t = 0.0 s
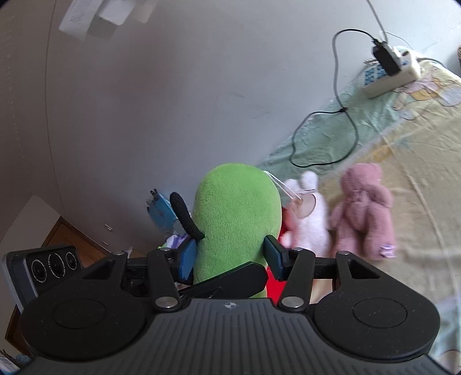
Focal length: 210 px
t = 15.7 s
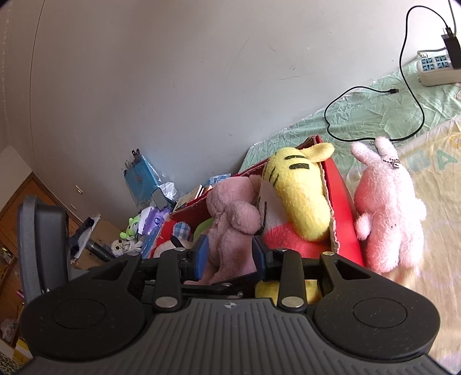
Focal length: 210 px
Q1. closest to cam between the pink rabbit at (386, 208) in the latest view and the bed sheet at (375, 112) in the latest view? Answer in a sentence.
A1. Of the pink rabbit at (386, 208) in the latest view and the bed sheet at (375, 112) in the latest view, the one in front from the camera's view is the pink rabbit.

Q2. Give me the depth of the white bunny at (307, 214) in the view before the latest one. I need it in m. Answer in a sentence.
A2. Measured from the camera, the white bunny at (307, 214) in the view before the latest one is 0.314 meters away.

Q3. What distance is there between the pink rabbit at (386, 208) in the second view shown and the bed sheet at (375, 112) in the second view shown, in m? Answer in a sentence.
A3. Between the pink rabbit at (386, 208) in the second view shown and the bed sheet at (375, 112) in the second view shown, the distance is 0.302 meters.

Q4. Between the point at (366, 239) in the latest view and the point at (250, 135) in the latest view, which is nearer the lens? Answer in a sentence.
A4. Between the point at (250, 135) in the latest view and the point at (366, 239) in the latest view, the one that comes first in depth is the point at (366, 239) in the latest view.

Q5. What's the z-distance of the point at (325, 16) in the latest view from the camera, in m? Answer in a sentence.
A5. The camera depth at the point at (325, 16) in the latest view is 0.369 meters.

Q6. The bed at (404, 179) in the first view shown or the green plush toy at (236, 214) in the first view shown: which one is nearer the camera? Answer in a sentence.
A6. Between the bed at (404, 179) in the first view shown and the green plush toy at (236, 214) in the first view shown, the lens is nearest to the green plush toy.

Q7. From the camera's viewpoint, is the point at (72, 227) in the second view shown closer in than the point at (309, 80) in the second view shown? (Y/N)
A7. N

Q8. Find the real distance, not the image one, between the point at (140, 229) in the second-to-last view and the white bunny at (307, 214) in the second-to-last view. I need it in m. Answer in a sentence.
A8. The 3D distance between the point at (140, 229) in the second-to-last view and the white bunny at (307, 214) in the second-to-last view comes to 1.495 meters.

